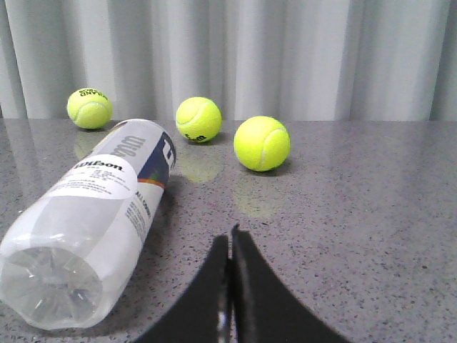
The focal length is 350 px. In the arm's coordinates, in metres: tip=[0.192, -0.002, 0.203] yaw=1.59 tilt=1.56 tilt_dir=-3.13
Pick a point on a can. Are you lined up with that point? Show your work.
Can: at (92, 221)
Spot straight below the gripper: below the image
Offset right in the image ≈ -0.080 m
Offset up in the image ≈ 0.080 m
Image right, in the arm's axes = (cos(yaw), sin(yaw)) = (cos(1.59), sin(1.59)) = (-0.019, 1.000)
Image up, in the arm's axes = (-sin(yaw), cos(yaw)) = (-1.000, -0.019)
Move = offset right * image right + offset up * image up = -0.080 * (-0.019, 1.000) + 0.080 * (-1.000, -0.019) = (-0.078, -0.082) m
Goal = tip + move = (0.192, -0.002) + (-0.078, -0.082) = (0.114, -0.084) m
Length of the move = sqrt((-0.078)^2 + (-0.082)^2) = 0.113 m
Lined up (within 0.02 m)? 0.113 >= 0.02, so no
